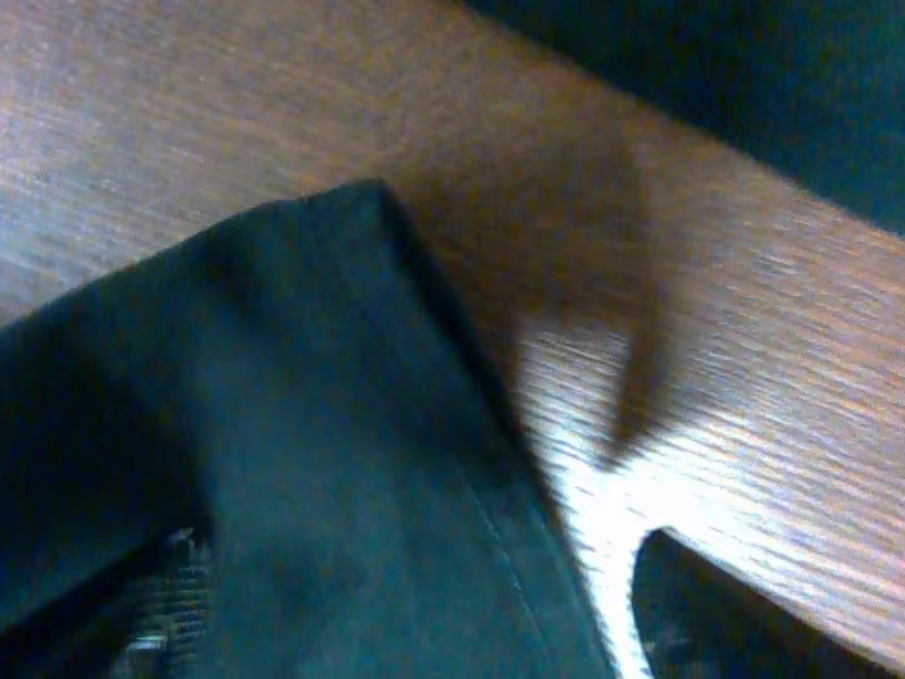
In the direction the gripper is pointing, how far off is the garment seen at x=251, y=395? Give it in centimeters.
1.9
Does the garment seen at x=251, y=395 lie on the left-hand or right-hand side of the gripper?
left
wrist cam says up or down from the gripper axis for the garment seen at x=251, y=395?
up
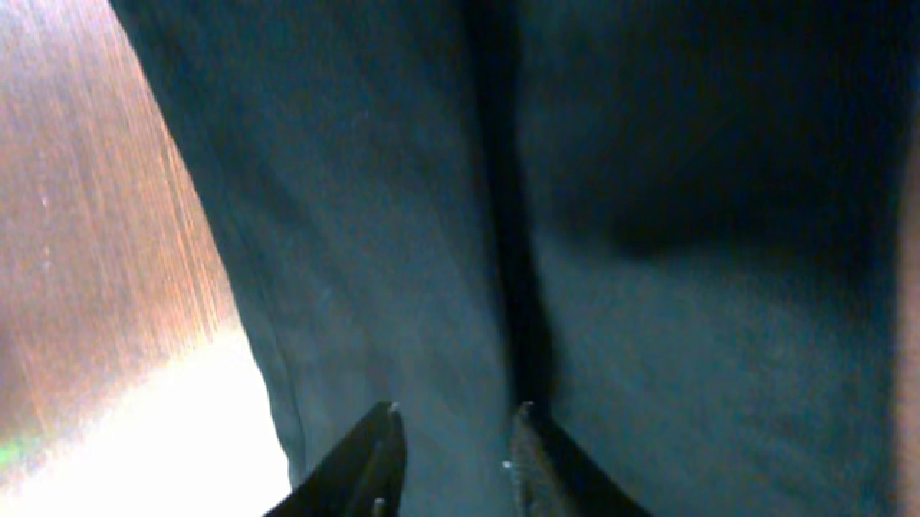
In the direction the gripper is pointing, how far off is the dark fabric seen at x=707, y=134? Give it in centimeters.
4.9
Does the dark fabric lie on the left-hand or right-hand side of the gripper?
right
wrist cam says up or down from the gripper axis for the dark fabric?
up
